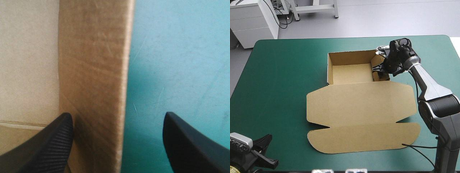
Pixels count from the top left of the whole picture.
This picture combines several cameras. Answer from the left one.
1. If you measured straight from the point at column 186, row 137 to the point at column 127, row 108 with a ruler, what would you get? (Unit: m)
Around 0.104 metres.
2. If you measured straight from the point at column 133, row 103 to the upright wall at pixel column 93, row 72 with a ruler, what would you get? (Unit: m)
Around 0.095 metres.
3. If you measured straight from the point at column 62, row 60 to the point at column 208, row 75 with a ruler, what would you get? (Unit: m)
Around 0.146 metres.
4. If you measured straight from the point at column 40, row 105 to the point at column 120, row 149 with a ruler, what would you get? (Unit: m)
Around 0.129 metres.
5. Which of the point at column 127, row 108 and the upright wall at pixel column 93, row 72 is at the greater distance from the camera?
The point at column 127, row 108.
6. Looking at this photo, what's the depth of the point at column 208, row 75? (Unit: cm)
Around 18.0 centimetres.
